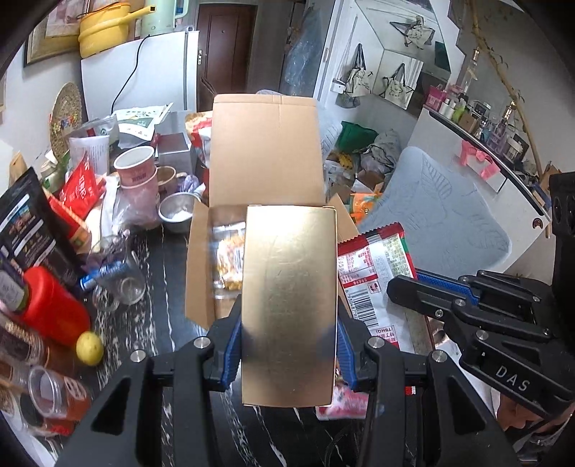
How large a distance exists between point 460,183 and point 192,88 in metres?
1.05

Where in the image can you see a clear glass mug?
[122,276]

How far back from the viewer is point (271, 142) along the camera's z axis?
41.0 cm

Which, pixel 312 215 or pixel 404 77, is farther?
pixel 404 77

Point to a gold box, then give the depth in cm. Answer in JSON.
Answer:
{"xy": [289, 305], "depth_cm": 9.5}

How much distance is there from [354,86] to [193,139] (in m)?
1.79

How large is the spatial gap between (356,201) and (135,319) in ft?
4.62

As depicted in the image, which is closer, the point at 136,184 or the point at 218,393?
the point at 218,393

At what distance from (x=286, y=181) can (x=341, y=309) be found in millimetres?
356

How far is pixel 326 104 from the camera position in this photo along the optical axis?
1676 millimetres

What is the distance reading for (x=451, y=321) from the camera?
0.08m

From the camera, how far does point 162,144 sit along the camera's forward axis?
454 millimetres

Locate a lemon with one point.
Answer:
(90, 347)

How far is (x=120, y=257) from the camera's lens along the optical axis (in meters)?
0.34

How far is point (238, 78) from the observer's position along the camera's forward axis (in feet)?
9.42

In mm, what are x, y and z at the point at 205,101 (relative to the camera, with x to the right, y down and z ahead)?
(-421, -731, 913)

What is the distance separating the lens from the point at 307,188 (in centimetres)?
43.3

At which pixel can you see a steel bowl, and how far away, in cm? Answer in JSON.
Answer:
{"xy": [176, 212], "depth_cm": 46.3}

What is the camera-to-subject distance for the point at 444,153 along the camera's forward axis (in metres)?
1.13

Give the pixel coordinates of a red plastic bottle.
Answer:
(54, 308)

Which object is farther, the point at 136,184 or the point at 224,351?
the point at 136,184

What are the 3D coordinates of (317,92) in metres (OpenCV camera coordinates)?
(0.262, -1.295, 1.568)
